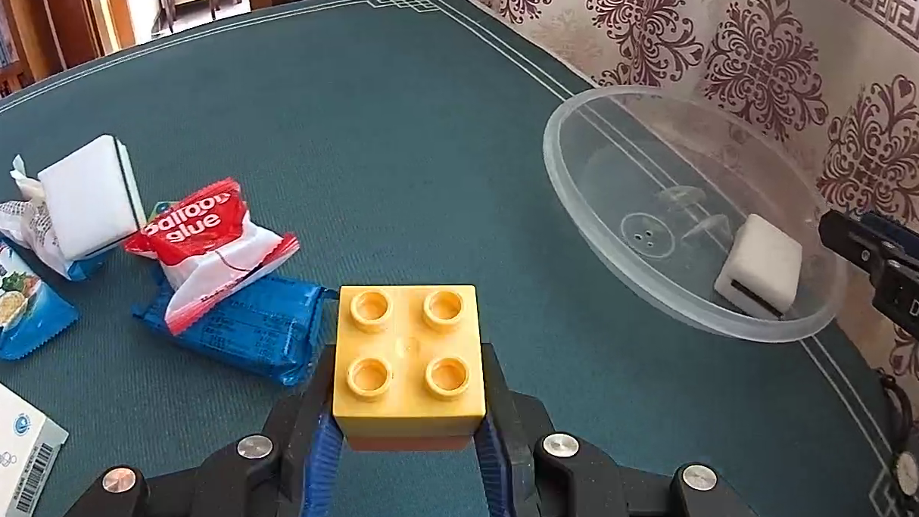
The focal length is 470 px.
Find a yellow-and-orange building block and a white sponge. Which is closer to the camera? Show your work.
Yellow-and-orange building block: pixel (406, 375), depth ≈ 9.1 cm
White sponge: pixel (759, 276), depth ≈ 20.4 cm
Comparison: 9.1 < 20.4
Closer: yellow-and-orange building block
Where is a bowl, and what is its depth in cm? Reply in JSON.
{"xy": [658, 177], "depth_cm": 29.8}
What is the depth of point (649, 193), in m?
0.284
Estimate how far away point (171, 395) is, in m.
0.185
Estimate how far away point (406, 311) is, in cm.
10.0
